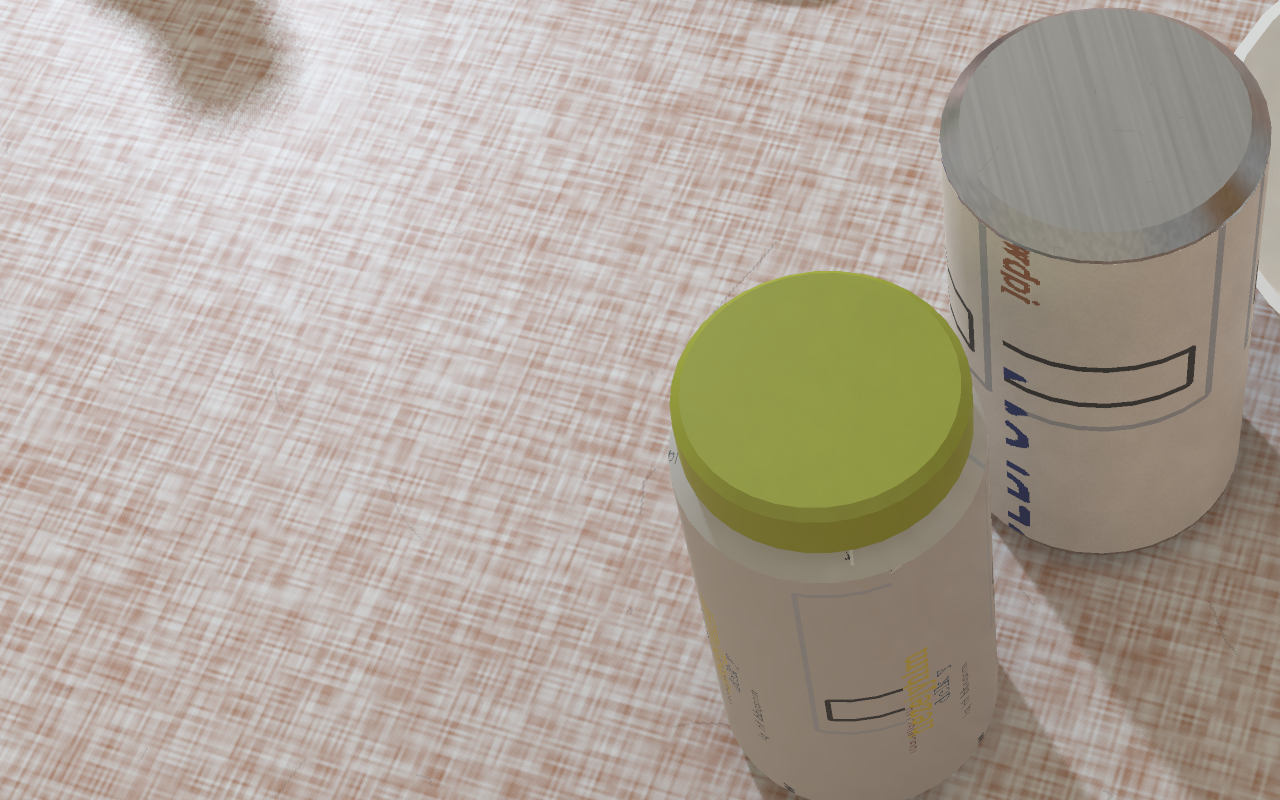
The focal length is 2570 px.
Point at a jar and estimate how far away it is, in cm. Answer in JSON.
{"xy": [839, 532], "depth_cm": 47.4}
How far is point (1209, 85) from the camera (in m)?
0.518
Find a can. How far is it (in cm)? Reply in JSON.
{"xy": [1105, 269], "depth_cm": 50.4}
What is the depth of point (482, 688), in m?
0.603
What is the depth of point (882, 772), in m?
0.553
